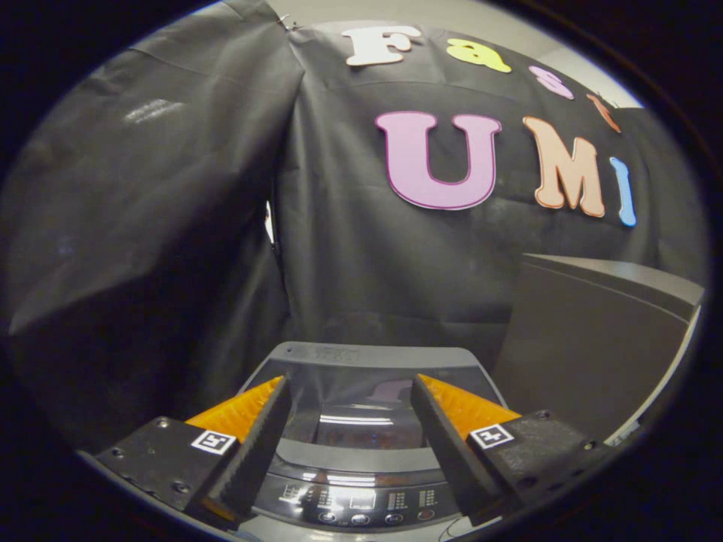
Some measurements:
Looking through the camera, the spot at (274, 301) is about 52.2 cm away.
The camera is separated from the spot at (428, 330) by 63.4 cm.
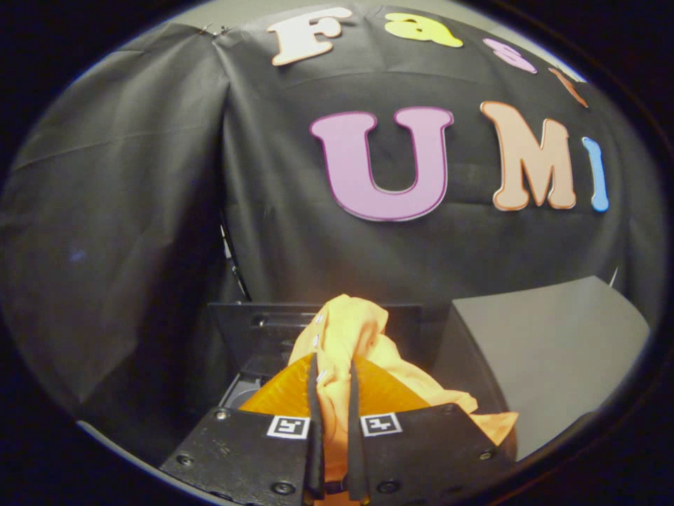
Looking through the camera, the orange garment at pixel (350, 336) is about 14.4 cm away.
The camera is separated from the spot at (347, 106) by 41.6 cm.
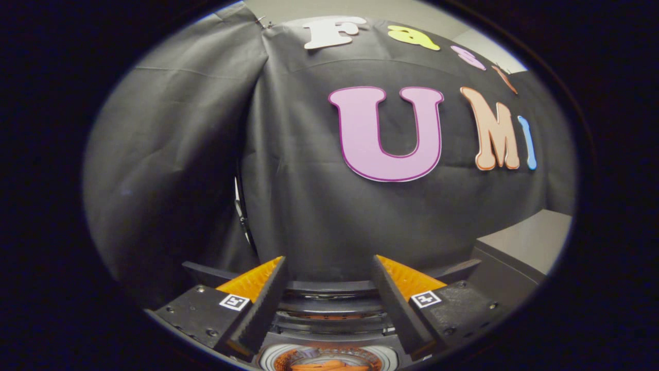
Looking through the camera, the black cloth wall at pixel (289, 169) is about 43.8 cm away.
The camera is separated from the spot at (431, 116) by 34.4 cm.
